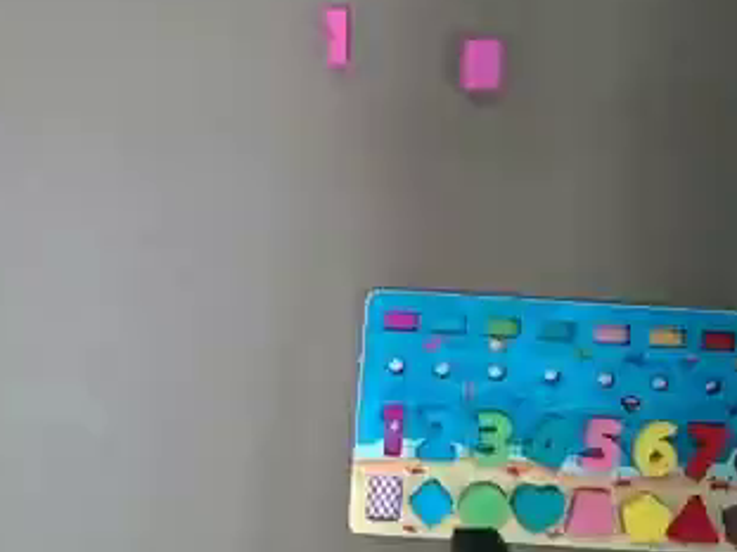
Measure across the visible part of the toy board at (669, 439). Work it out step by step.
Actual size ≈ 17.8 cm
Edge pixels: (663, 549), (678, 308)
Size in the image = √((678 − 663)² + (549 − 308)²) = 241 px
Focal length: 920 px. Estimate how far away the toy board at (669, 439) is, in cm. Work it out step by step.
Depth = focal length × actual size ÷ size in the image = 920 × 17.8 ÷ 241 = 68.0 cm
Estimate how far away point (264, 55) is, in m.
0.623
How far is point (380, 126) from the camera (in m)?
0.628
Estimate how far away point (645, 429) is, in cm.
65.0
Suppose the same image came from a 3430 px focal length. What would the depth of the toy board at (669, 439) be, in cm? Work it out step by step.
Depth = focal length × actual size ÷ size in the image = 3430 × 17.8 ÷ 241 = 253.3 cm
